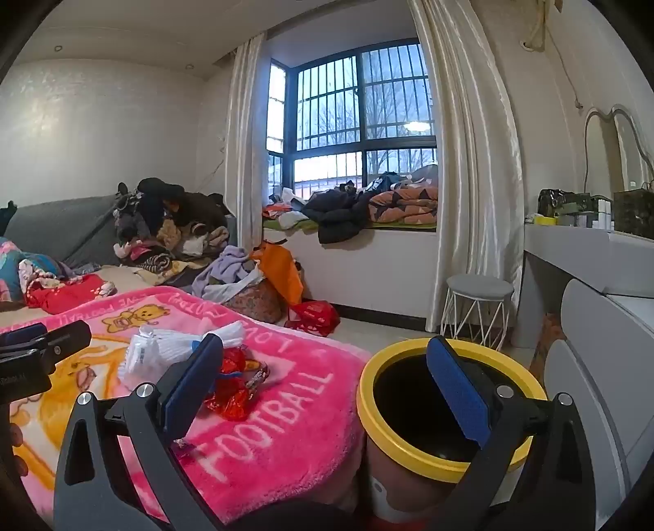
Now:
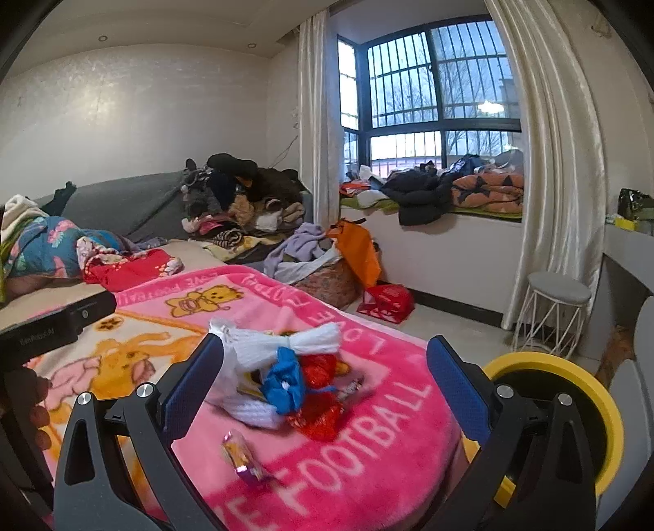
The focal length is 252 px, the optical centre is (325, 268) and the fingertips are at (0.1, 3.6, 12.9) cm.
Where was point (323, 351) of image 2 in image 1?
[230, 344]
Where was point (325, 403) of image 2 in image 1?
[233, 387]
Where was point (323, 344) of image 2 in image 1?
[229, 338]
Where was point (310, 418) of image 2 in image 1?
[223, 401]
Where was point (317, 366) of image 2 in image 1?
[227, 358]
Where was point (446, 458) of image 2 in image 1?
[351, 432]
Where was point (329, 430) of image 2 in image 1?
[239, 409]
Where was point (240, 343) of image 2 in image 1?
[163, 341]
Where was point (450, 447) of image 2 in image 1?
[354, 424]
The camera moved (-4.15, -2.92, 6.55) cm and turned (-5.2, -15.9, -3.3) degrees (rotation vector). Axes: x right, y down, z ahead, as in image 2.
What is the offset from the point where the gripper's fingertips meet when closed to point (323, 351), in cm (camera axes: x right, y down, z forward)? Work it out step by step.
In image 1: (230, 344)
Lens distortion: too large to triangulate
Depth ≈ 29.8 cm
Right of the camera ≈ -0.3 cm
Down from the camera ≈ 10.2 cm
Offset = (right, down, depth) - fingertips = (-0.3, 10.2, 29.8) - (0.1, 3.6, 12.9) = (-0.4, 6.6, 16.9) cm
Between the fingers? no
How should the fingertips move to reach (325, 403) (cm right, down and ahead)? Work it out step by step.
In image 1: (233, 387)
Lens distortion: large, but it mostly cancels out here
Corrected for the turn = (233, 387) rotated by (5.2, 15.9, 3.3) degrees = (303, 351)
Shift in y = 351 - 403 = -52 px
Pixels from centre = 351 - 268 = 83 px
Depth = (focal length * move down - pixels from centre * move ahead) / shift = (252 * (-2.92) - 83 * 6.55) / (-52) = (-735.84 - 543.65) / (-52) = -1279.49 / (-52) = 24.6 cm
Right of the camera ≈ 0.0 cm
Down from the camera ≈ 14.8 cm
Offset = (right, down, depth) - fingertips = (0.0, 14.8, 24.6) - (0.1, 3.6, 12.9) = (-0.1, 11.2, 11.7) cm
Between the fingers? no
